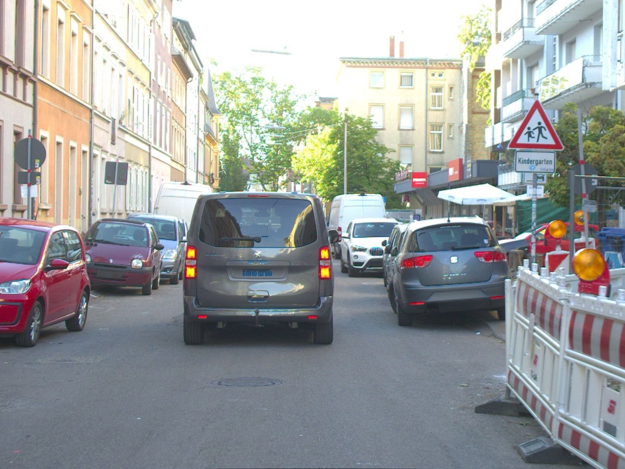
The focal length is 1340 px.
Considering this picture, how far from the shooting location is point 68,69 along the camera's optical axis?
37.7 metres

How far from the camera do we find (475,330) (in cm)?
1981

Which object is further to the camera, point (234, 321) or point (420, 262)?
point (420, 262)

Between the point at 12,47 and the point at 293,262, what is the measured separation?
54.7 feet

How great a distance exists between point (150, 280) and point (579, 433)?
732 inches

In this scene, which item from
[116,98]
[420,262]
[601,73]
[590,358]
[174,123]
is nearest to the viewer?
[590,358]

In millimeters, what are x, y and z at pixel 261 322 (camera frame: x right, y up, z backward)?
(-595, -1014, -15568)

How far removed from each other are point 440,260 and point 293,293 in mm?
4301

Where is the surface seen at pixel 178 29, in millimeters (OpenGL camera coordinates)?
(-7363, 11172, -73278)

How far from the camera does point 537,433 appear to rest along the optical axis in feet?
32.9

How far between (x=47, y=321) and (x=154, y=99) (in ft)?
146

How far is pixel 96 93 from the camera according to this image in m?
43.7

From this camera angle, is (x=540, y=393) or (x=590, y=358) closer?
(x=590, y=358)

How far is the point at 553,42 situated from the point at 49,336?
130 feet

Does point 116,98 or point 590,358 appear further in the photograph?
point 116,98

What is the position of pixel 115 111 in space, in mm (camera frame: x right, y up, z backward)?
(-7093, 4401, -48216)

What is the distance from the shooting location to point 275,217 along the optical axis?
1581 cm

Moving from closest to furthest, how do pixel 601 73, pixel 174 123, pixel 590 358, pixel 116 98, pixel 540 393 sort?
pixel 590 358 → pixel 540 393 → pixel 601 73 → pixel 116 98 → pixel 174 123

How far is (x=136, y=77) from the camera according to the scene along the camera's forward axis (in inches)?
2121

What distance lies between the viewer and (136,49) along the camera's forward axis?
5393cm

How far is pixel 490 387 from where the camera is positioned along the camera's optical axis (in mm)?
12887

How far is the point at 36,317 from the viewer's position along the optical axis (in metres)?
15.9

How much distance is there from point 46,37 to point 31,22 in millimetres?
1311
